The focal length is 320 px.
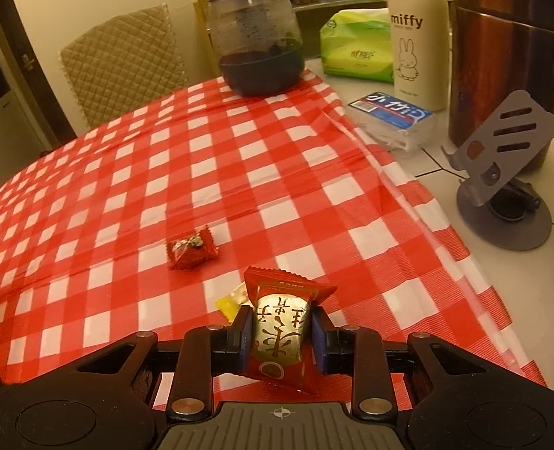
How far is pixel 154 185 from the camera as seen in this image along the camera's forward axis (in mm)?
334

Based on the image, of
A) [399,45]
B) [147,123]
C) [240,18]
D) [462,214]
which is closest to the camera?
[462,214]

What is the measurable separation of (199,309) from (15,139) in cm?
313.4

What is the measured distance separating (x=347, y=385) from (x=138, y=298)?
0.17 meters

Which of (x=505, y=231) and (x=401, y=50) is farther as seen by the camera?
(x=401, y=50)

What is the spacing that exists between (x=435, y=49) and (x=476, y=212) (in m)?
0.19

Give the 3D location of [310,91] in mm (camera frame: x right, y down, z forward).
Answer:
(45, -185, 414)

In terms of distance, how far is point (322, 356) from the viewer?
0.09m

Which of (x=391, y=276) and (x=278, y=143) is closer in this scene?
(x=391, y=276)

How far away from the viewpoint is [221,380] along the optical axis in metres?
0.17

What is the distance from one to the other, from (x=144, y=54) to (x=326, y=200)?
3.390 feet

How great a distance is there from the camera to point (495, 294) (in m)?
0.17

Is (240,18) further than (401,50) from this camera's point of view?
Yes

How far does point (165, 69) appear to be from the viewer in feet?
3.25

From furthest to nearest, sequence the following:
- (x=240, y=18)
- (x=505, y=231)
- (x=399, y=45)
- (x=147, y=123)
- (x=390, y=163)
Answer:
(x=147, y=123)
(x=240, y=18)
(x=399, y=45)
(x=390, y=163)
(x=505, y=231)

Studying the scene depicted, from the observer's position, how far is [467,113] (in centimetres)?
25.1

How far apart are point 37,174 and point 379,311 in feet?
2.06

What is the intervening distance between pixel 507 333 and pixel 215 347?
0.17 metres

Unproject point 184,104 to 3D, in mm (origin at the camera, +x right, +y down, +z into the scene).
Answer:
(-154, -201, 490)

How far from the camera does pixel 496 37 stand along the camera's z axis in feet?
0.58

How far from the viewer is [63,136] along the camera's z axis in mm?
2720

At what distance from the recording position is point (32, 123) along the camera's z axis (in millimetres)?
2364

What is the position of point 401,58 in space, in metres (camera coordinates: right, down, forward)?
(0.138, -0.187, 0.303)
